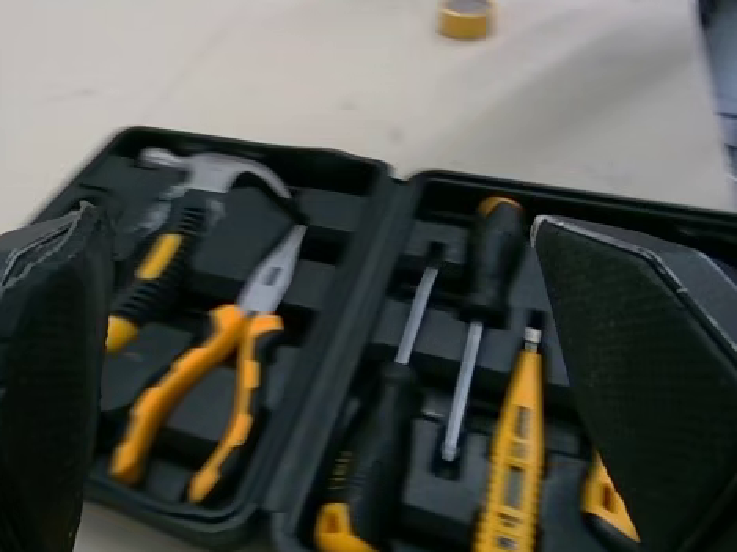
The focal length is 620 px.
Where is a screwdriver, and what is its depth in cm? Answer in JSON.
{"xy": [370, 466], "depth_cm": 21.8}
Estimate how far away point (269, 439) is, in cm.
23.3
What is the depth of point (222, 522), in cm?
21.3
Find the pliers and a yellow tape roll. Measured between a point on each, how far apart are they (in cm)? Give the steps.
Pliers: at (247, 329), depth ≈ 27.3 cm
Yellow tape roll: at (467, 14), depth ≈ 50.9 cm
Difference across the image ≈ 29.6 cm
Depth difference = 50.9 − 27.3 = 23.6 cm
Straight-line distance = √(difference across the image² + depth difference²) = √(29.6² + 23.6²) = 37.9 cm
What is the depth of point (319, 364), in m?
0.257
